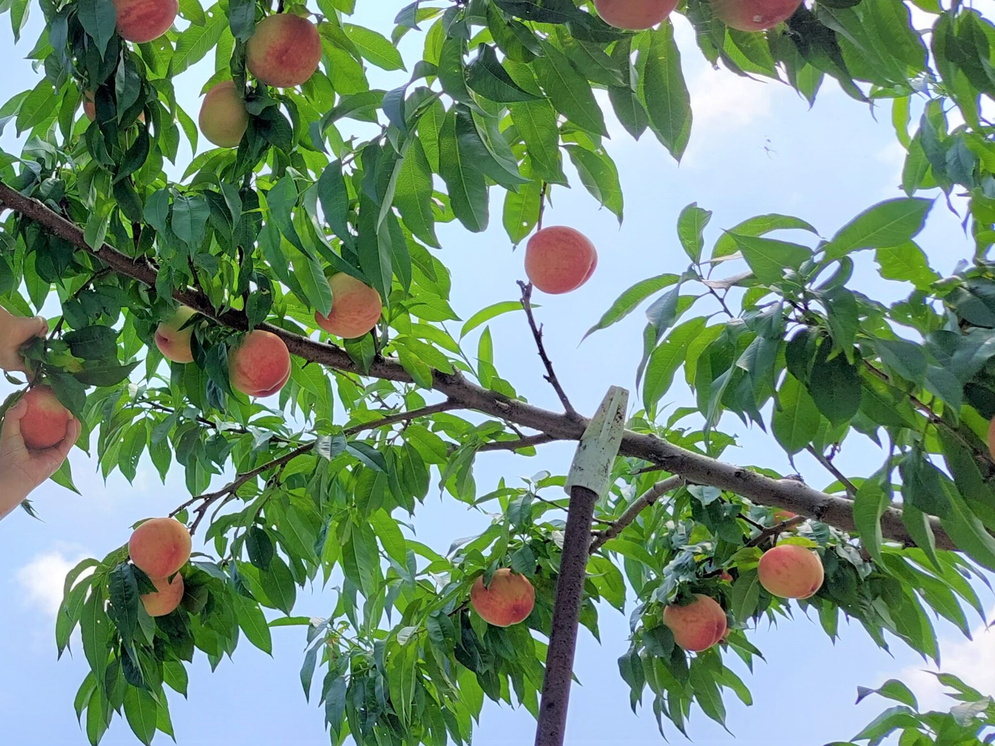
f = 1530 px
- In this image, is the green leaf at (663, 90) narrower than 0.02m?
(A) No
(B) Yes
- A
